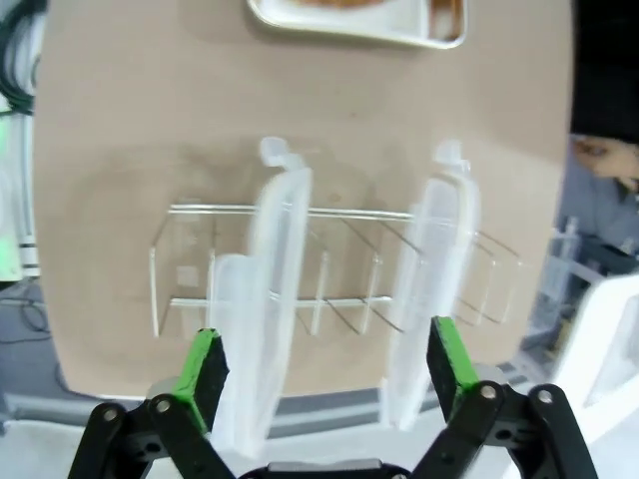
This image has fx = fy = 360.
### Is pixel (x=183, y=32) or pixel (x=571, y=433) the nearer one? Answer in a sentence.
Of pixel (x=571, y=433) and pixel (x=183, y=32), the one nearer the lens is pixel (x=571, y=433).

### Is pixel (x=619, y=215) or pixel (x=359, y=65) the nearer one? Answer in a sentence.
Of pixel (x=359, y=65) and pixel (x=619, y=215), the one nearer the lens is pixel (x=359, y=65).

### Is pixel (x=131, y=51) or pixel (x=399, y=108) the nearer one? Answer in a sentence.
Of pixel (x=399, y=108) and pixel (x=131, y=51), the one nearer the lens is pixel (x=131, y=51).

